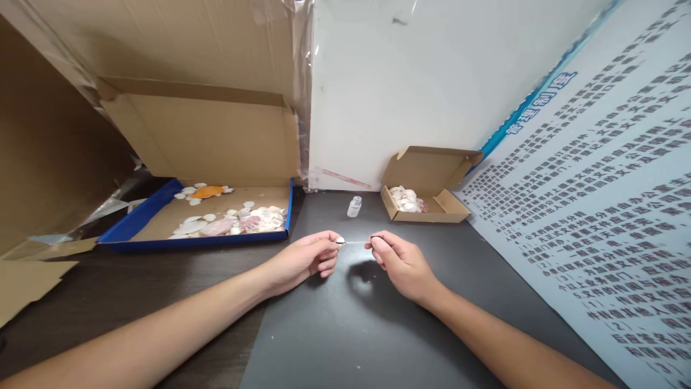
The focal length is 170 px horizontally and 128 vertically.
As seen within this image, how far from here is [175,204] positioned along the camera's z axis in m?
0.37

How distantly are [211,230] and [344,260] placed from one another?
0.769 ft

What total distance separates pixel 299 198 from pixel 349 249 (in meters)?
0.21

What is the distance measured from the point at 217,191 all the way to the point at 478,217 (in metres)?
0.62

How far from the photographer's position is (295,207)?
0.39 m

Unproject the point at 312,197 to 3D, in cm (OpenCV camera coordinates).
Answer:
(-7.2, 1.6, 43.6)

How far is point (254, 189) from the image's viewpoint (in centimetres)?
44.5

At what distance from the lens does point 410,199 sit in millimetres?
360

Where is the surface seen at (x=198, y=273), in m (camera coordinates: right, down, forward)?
(-0.211, 0.158, 0.252)

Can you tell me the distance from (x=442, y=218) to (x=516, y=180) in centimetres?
16.5

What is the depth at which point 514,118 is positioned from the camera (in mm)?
340

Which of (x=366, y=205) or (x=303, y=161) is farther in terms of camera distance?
(x=366, y=205)

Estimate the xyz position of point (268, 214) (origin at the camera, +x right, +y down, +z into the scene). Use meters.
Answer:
(-0.142, 0.057, 0.335)

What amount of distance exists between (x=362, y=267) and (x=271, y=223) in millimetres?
187

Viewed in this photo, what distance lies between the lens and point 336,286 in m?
0.25

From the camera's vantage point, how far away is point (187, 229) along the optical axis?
30.8 centimetres

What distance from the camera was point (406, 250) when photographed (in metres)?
0.22

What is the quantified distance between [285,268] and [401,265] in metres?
0.14

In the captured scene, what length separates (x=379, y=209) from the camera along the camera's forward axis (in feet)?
1.40
